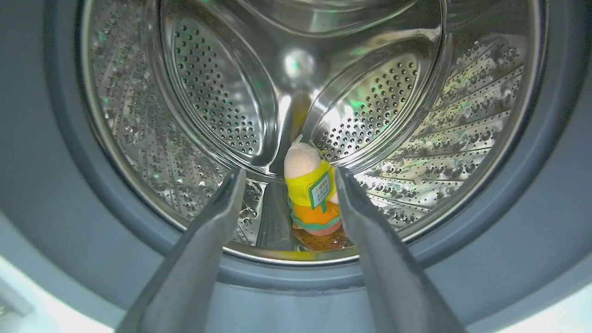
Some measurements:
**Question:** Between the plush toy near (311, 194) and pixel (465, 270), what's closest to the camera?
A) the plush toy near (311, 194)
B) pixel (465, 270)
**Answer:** B

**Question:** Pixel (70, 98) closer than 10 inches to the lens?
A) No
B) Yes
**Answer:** B

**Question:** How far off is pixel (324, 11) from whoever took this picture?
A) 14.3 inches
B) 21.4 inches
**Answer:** A

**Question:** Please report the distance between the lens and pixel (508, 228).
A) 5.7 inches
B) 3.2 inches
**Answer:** A

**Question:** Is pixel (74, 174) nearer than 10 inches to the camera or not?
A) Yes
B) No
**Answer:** A

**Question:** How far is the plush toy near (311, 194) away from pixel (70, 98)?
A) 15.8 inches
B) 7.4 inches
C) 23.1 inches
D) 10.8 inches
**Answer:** D

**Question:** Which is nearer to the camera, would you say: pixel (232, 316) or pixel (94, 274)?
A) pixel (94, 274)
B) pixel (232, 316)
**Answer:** A

